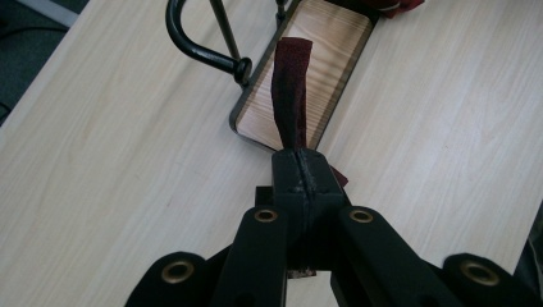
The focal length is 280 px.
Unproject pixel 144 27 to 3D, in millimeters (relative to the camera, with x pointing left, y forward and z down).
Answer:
(169, 366, -167)

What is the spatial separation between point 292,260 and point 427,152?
10.57 inches

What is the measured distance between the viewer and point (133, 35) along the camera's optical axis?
1.197 feet

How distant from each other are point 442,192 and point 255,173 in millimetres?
199

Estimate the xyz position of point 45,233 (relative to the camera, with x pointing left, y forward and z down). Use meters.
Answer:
(0.267, 0.325, 0.094)

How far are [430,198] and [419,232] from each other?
0.04 meters

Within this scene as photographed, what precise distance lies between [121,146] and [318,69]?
0.25 meters

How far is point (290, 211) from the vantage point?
0.08 meters

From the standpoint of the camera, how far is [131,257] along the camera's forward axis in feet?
1.01

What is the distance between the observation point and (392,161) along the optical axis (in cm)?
30.0

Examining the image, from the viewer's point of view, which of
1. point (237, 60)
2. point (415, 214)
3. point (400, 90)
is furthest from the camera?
point (400, 90)

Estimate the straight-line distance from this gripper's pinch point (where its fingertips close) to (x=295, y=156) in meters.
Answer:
0.01

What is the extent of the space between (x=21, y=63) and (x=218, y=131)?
1.35 meters

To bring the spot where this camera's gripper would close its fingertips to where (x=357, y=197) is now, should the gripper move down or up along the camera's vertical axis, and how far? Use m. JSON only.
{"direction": "down", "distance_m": 0.039}

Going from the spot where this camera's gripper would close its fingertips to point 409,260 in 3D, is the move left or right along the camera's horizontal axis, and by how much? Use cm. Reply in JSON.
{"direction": "right", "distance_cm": 1.9}

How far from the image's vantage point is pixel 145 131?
13.25 inches

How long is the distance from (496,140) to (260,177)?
0.26 metres

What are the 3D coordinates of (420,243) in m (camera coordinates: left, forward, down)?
(-0.152, 0.282, 0.092)

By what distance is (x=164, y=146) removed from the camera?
33.0 cm

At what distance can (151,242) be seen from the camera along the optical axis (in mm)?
309

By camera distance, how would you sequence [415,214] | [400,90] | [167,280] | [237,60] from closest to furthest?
[167,280], [237,60], [415,214], [400,90]

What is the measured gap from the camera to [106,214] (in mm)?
321

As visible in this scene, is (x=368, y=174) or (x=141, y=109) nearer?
(x=368, y=174)

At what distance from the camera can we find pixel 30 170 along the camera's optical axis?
343 millimetres

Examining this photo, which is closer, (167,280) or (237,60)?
(167,280)

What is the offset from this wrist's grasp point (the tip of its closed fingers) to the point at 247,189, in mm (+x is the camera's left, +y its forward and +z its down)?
(36, 196, 33)

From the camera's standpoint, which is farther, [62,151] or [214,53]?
[62,151]
